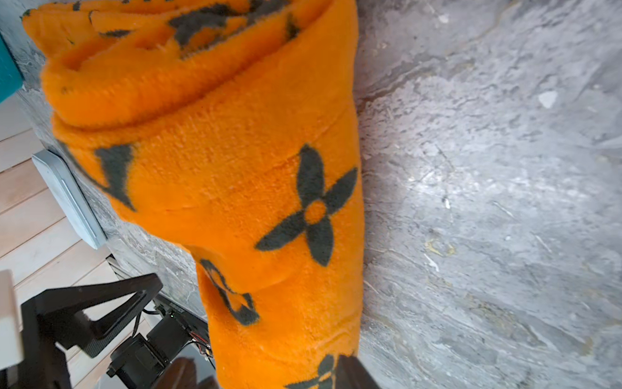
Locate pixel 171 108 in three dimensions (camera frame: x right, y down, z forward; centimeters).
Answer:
(-4.2, -2.4, 9.0)

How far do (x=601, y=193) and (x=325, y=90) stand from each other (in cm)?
11.2

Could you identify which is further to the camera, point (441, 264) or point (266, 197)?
point (441, 264)

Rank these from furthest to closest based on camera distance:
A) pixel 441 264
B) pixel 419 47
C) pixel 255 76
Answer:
1. pixel 441 264
2. pixel 419 47
3. pixel 255 76

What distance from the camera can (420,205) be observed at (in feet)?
0.58

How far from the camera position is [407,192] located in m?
0.18

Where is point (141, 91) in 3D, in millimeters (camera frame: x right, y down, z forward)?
(-49, -27, 85)

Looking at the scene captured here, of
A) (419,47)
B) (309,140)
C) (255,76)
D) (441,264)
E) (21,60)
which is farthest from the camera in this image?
(21,60)

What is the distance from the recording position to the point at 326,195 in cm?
13.0

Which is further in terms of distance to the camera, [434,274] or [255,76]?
[434,274]

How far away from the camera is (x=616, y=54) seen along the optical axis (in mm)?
112

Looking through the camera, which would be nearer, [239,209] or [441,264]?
[239,209]

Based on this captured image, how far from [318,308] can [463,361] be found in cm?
12.8

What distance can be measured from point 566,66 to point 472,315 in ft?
0.44

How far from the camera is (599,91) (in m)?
0.12

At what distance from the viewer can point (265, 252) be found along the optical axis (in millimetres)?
128

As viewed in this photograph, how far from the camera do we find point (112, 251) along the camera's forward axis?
63.0cm

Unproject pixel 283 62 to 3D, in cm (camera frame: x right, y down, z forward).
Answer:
(-0.9, -3.7, 9.5)

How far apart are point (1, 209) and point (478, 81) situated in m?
0.74

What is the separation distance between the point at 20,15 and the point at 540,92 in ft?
1.52

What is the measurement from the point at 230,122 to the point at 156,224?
0.05 m

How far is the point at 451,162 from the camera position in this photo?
157 millimetres

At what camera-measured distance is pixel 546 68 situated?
122 mm
